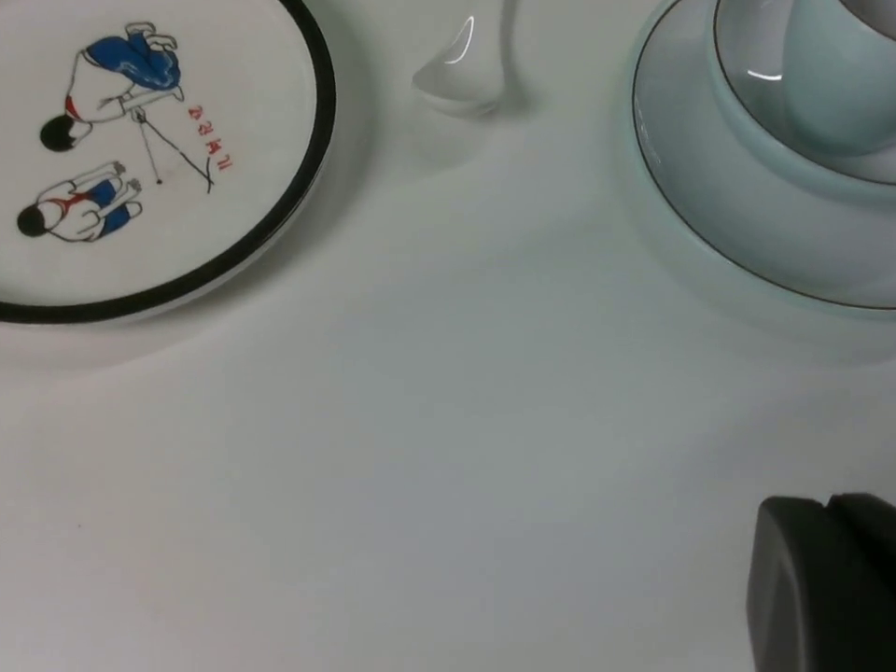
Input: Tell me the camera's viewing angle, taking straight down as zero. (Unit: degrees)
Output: 23
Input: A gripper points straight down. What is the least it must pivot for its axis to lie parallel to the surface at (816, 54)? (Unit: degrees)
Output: 6
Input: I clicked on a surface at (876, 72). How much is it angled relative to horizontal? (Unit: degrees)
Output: 81
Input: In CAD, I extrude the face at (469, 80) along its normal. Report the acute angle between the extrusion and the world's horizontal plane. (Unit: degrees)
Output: 89
